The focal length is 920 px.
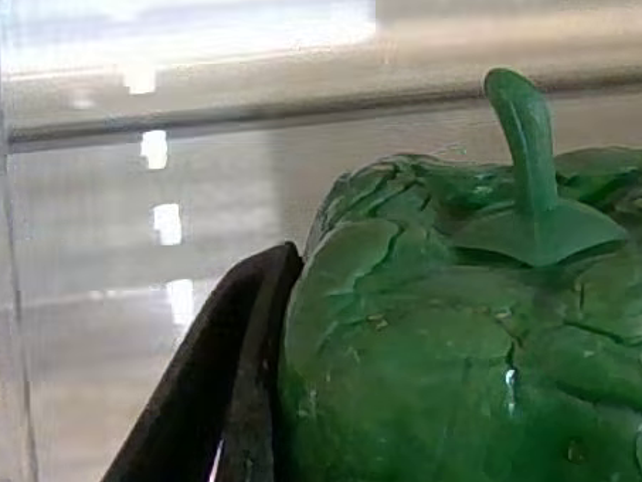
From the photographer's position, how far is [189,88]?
358mm

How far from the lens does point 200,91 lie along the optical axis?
358 mm

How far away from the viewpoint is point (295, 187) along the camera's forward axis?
14.28 inches

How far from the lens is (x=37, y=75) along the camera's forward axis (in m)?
0.362

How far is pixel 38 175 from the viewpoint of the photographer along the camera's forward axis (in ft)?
1.216

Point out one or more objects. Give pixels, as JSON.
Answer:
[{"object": "green bell pepper", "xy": [552, 430]}]
